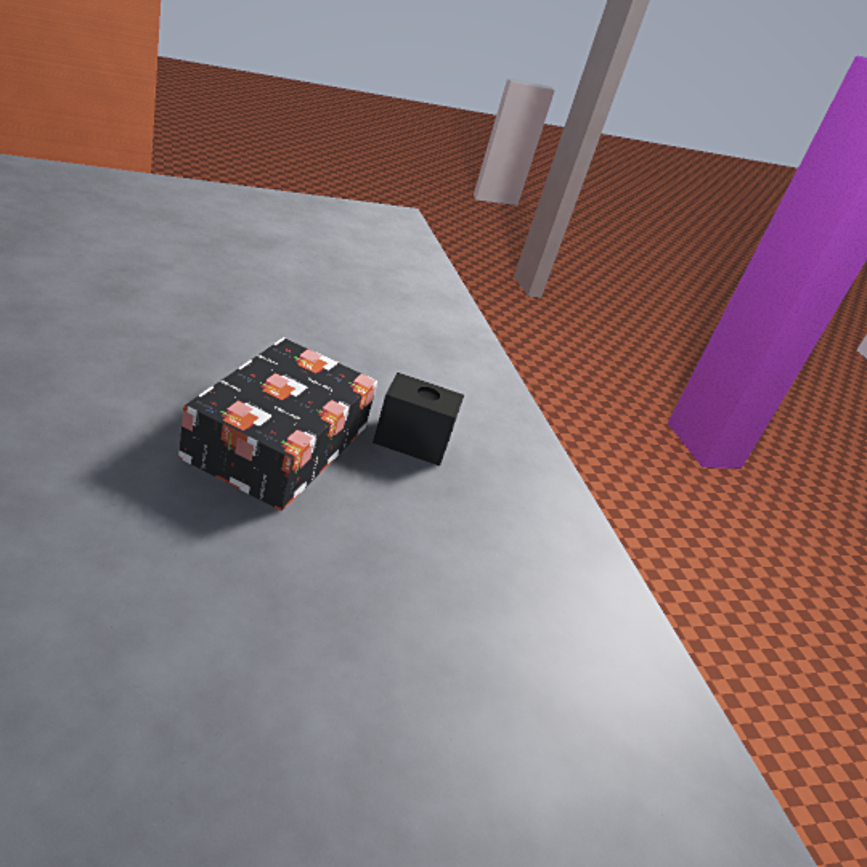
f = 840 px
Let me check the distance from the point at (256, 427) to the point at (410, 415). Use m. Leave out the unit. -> 0.141
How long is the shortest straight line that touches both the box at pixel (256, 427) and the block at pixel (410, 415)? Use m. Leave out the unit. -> 0.011
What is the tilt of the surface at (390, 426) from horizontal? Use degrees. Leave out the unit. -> 90
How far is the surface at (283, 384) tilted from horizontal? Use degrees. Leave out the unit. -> 0
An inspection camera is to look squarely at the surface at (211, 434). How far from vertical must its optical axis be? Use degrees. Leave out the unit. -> 90
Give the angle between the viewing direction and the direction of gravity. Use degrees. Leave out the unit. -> 56
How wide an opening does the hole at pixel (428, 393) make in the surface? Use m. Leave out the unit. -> 0.020
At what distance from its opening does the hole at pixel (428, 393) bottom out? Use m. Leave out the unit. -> 0.004
